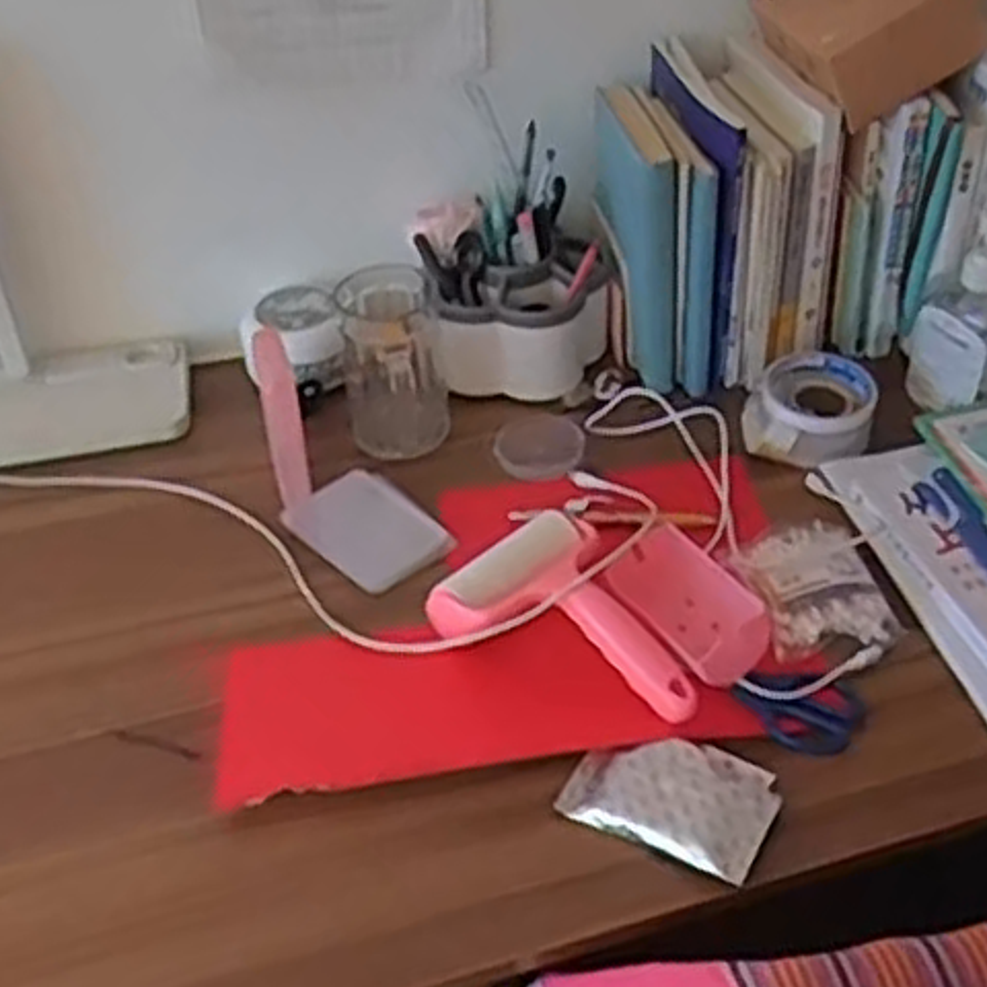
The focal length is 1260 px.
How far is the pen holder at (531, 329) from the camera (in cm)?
103.2
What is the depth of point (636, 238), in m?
1.00
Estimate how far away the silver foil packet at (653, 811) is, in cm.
71.7
